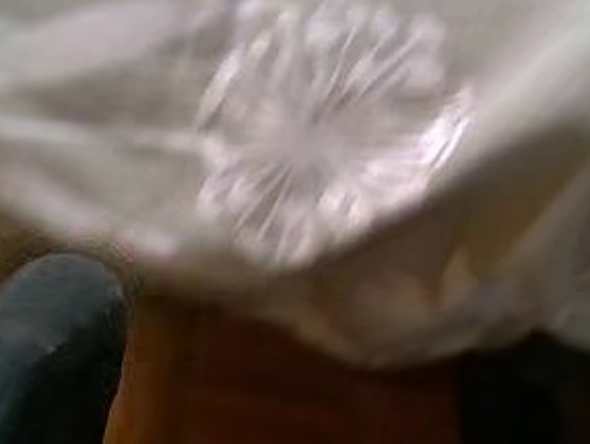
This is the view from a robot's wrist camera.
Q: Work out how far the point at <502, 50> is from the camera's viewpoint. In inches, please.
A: 9.1
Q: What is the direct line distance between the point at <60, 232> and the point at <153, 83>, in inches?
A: 2.2
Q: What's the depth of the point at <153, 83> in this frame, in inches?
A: 10.1
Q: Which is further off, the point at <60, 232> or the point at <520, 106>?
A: point at <60, 232>
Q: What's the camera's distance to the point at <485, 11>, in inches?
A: 9.2
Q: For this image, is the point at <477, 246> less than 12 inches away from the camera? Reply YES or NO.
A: YES
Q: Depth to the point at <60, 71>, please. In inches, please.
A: 10.2
